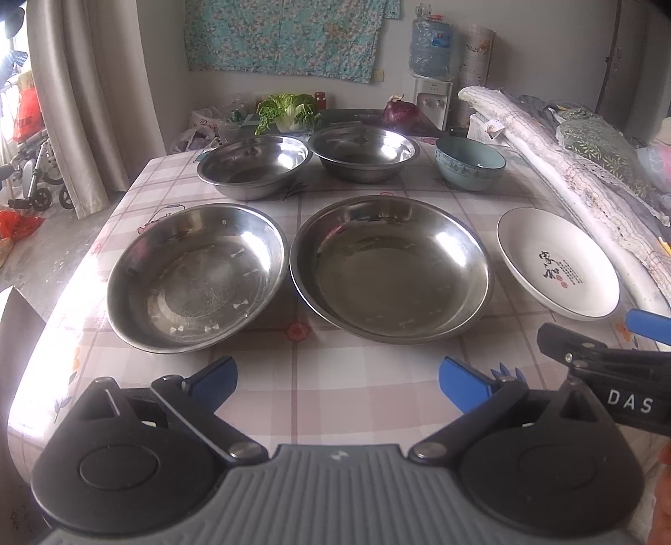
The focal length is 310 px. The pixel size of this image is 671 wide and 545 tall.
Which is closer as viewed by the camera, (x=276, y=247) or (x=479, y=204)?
(x=276, y=247)

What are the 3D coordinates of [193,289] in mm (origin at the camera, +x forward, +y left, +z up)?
(305, 151, -3)

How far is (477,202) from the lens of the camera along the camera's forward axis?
41.9 cm

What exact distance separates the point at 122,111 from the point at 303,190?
1.631 metres

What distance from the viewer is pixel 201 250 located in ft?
1.106

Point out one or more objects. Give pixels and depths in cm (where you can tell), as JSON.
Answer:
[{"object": "cabbage", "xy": [289, 111], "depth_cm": 65.1}, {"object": "curtain", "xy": [84, 105]}, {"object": "teal ceramic bowl", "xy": [470, 164]}, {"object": "water dispenser", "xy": [432, 63]}]

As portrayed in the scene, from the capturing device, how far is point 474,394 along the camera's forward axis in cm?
10.1

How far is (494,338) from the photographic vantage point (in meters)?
0.268

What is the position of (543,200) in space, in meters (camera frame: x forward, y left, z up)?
(0.441, -0.355, 0.147)

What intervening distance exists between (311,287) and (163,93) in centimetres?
181.6

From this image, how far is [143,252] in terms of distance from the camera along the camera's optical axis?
1.000 feet

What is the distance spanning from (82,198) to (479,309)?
180.0 centimetres

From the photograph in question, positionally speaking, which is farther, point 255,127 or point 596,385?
point 255,127

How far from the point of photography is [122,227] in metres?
0.385

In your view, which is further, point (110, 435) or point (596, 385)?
point (596, 385)

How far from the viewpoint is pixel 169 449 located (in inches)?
2.15

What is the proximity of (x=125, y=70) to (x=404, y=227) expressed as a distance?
1.754m

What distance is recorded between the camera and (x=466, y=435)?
6.4 centimetres
